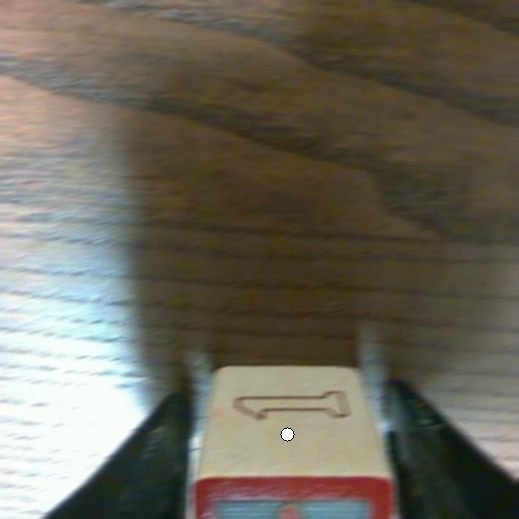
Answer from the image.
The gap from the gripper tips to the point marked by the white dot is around 1.9cm.
